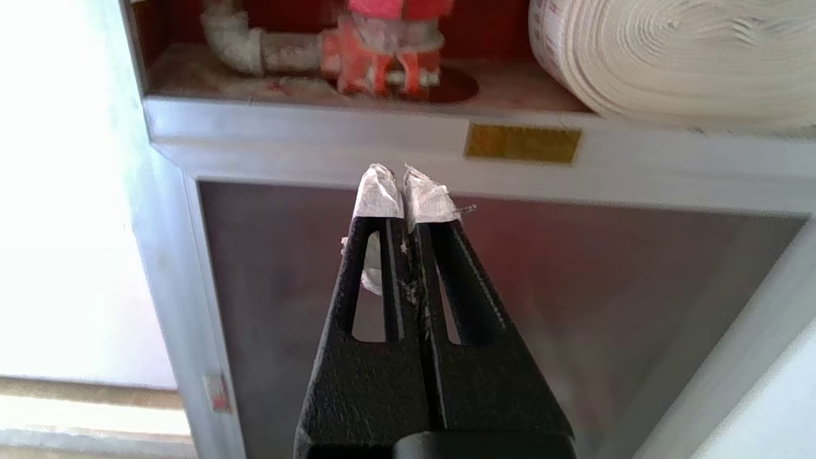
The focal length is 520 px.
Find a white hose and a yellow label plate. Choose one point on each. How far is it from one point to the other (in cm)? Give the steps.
White hose: pixel (697, 11), depth ≈ 40.1 cm
Yellow label plate: pixel (508, 143), depth ≈ 43.0 cm
Difference across the image ≈ 17.3 cm
Depth difference = 43.0 - 40.1 = 2.9 cm
Distance = √(difference across the image² + depth difference²) = √(17.3² + 2.9²) = 17.5 cm
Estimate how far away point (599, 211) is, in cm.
47.0
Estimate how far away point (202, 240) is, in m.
0.507
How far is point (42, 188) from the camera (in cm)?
76.0
